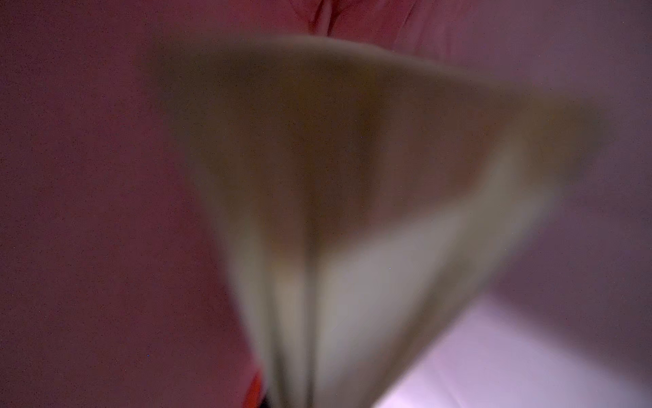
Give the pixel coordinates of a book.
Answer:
(353,177)

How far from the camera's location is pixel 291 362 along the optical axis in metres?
0.07

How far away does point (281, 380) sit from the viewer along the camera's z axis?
71mm

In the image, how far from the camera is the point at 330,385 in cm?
8.3

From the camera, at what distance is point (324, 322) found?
3.86 inches

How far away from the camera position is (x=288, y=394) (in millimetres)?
69

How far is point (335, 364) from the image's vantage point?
0.294 ft

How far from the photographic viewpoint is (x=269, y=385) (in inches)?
2.70
